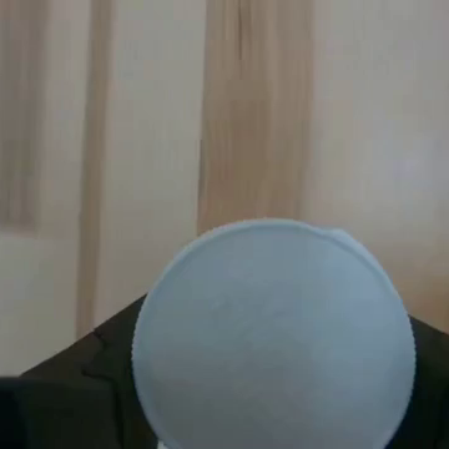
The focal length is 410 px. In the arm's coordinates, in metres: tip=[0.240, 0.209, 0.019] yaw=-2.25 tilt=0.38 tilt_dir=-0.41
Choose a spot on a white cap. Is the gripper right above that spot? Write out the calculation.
White cap: pixel (276, 347)
Going straight down, the gripper lands at: (252, 296)
Offset right in the image ≈ 0.004 m
Offset up in the image ≈ 0.000 m
Image right, in the arm's axes = (cos(yaw), sin(yaw)) = (cos(-2.25), sin(-2.25)) = (-0.628, -0.778)
Image up, in the arm's axes = (-sin(yaw), cos(yaw)) = (0.778, -0.628)
Move = offset right * image right + offset up * image up = 0.004 * (-0.628, -0.778) + 0.000 * (0.778, -0.628) = (-0.003, -0.003) m
Goal = tip + move = (0.240, 0.209) + (-0.003, -0.003) = (0.237, 0.206) m
Distance to move = sqrt((-0.003)^2 + (-0.003)^2) = 0.004 m
Lined up (within 0.02 m)? 0.004 < 0.02, so yes
